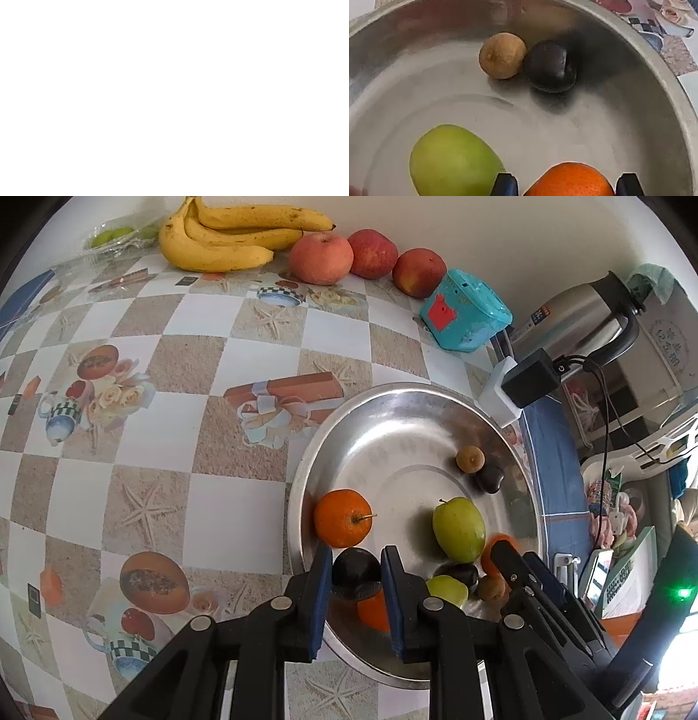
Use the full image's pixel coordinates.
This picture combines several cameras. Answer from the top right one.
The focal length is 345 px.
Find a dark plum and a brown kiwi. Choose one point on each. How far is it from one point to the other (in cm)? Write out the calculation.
Dark plum: at (549, 66), depth ≈ 17.3 cm
Brown kiwi: at (501, 56), depth ≈ 17.8 cm
Offset in the image plane ≈ 2.6 cm
Depth offset = 17.8 - 17.3 = 0.5 cm
Total distance = sqrt(offset in the image plane^2 + depth offset^2) = sqrt(2.6^2 + 0.5^2) = 2.6 cm
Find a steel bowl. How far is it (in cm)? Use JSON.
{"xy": [351, 69], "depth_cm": 18.5}
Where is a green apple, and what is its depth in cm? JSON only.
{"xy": [453, 170], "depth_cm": 13.1}
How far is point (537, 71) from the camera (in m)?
0.175
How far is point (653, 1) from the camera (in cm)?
21.8
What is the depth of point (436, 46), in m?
0.202
